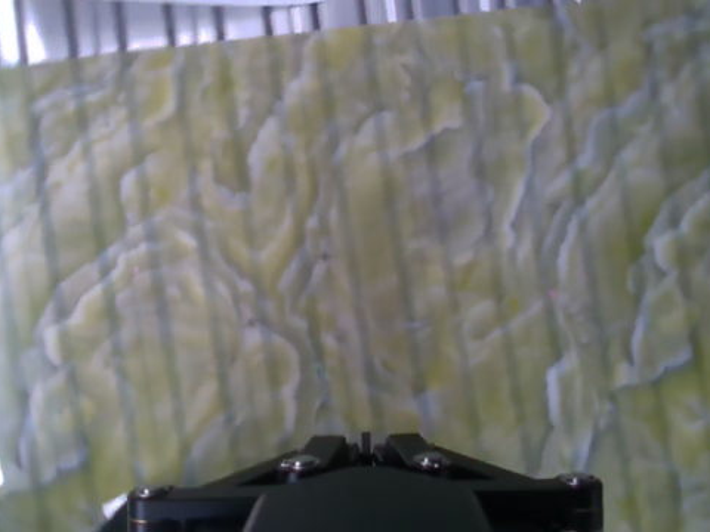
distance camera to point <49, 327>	0.551 m
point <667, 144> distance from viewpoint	0.566 m
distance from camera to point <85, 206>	0.552 m
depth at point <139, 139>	0.553 m
